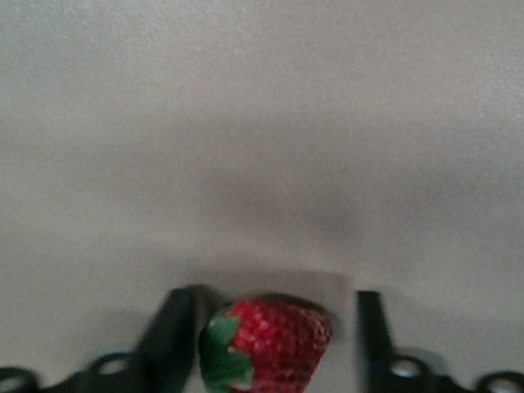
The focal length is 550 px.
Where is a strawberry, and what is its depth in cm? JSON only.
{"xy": [262, 346], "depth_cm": 13.6}
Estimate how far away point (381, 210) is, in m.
0.162
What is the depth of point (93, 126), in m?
0.153
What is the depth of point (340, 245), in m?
0.162
